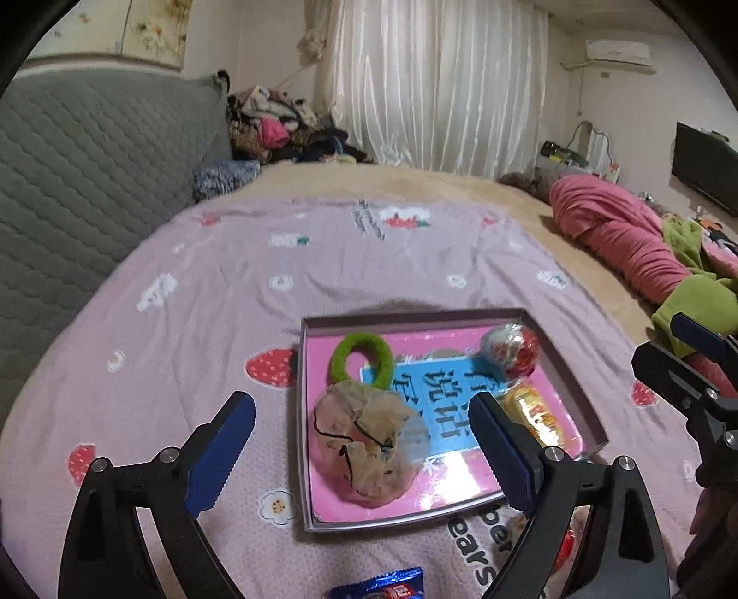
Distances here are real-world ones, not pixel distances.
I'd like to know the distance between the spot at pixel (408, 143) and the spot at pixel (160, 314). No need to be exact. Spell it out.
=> two thousand three hundred eighty-five millimetres
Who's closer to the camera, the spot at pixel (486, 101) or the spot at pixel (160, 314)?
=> the spot at pixel (160, 314)
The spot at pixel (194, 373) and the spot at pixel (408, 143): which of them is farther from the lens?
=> the spot at pixel (408, 143)
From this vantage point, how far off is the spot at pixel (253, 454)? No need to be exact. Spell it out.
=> two hundred eighteen millimetres
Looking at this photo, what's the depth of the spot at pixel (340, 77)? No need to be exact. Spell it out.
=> one thousand six hundred seventy-eight millimetres
